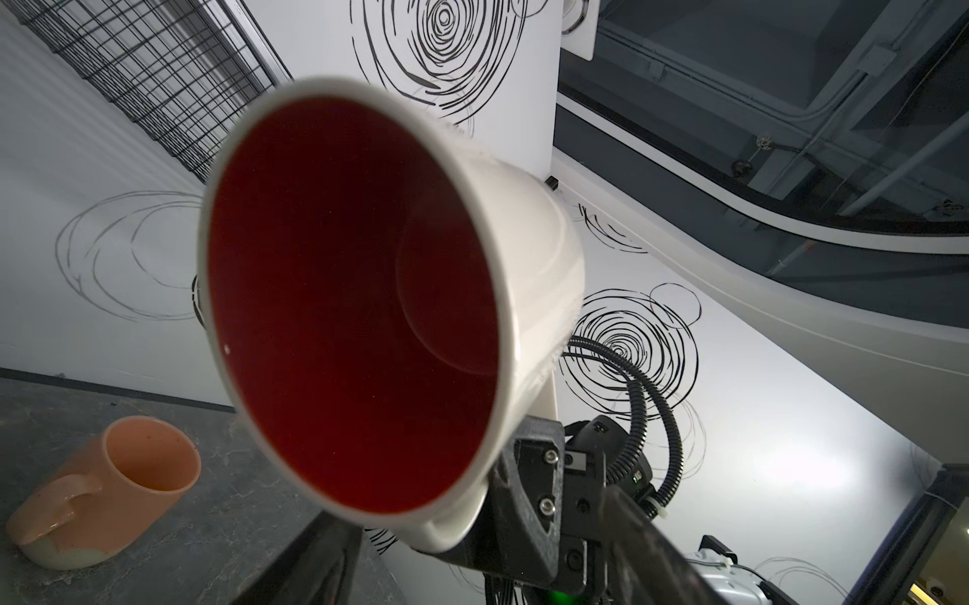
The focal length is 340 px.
How far must I translate sideways so my jaws align with the peach mug at (121, 482)? Reply in plain English.
Answer: Laterally, the peach mug at (121, 482) lies away from the gripper tips by 29.8 centimeters left.
Advance the TCP 8 centimeters along its approach direction: would it remain short of the peach mug at (121, 482)?
Answer: Yes.
